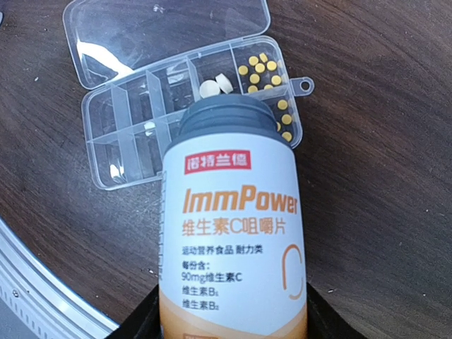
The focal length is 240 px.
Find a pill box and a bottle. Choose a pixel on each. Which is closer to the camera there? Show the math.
Pill box: pixel (143, 53), depth ~ 14.4 cm
Bottle: pixel (233, 270), depth ~ 5.7 cm
Depths: 5.7 < 14.4
Closer to the camera: bottle
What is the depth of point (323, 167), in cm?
13.5
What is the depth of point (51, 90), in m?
0.155
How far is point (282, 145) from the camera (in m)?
0.077
